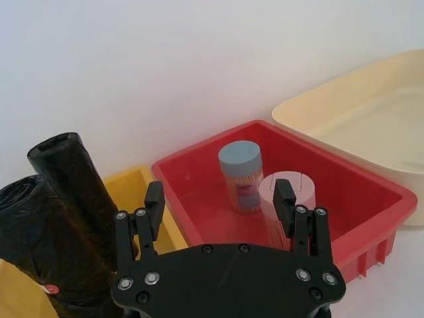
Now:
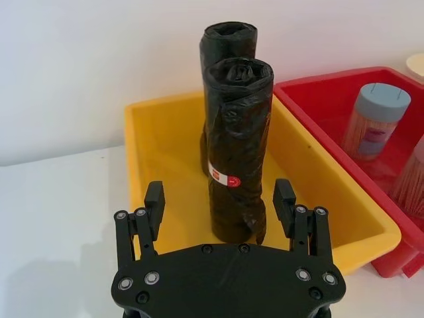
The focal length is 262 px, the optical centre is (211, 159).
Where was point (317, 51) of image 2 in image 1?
[191, 123]
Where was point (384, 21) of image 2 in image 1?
[242, 85]
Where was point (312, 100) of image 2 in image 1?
[198, 167]
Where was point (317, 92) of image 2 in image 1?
[198, 159]
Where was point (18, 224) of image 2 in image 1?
out of view
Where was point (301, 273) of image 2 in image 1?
on the gripper
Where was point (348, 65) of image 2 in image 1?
[228, 126]
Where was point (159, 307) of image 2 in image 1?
on the gripper
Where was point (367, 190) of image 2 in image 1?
hidden
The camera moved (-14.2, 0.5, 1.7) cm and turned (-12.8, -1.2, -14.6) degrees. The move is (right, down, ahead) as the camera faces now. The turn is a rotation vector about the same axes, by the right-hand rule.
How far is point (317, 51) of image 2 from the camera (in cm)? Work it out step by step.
Match in image 1: (191, 123)
Lens distortion: small
Corrected for the turn = (191, 123) rotated by (12.8, 1.2, 14.6) degrees = (213, 58)
Parallax in x = 213 − 317 = -104 px
Pixels from centre = 213 − 211 = 2 px
Depth = (focal length × move right − pixels from centre × move ahead) ÷ parallax = (262 × (-14.2) − 2 × 1.7) ÷ (-104) = (-3720.4 − 3.4) ÷ (-104) = -3723.8 ÷ (-104) = 35.8 cm
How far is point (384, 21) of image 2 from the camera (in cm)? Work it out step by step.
Match in image 1: (242, 85)
Lens distortion: small
Corrected for the turn = (242, 85) rotated by (12.8, 1.2, 14.6) degrees = (278, 29)
Parallax in x = 278 − 384 = -106 px
Pixels from centre = 278 − 211 = 67 px
Depth = (focal length × move right − pixels from centre × move ahead) ÷ parallax = (262 × (-14.2) − 67 × 1.7) ÷ (-106) = (-3720.4 − 113.9) ÷ (-106) = -3834.3 ÷ (-106) = 36.2 cm
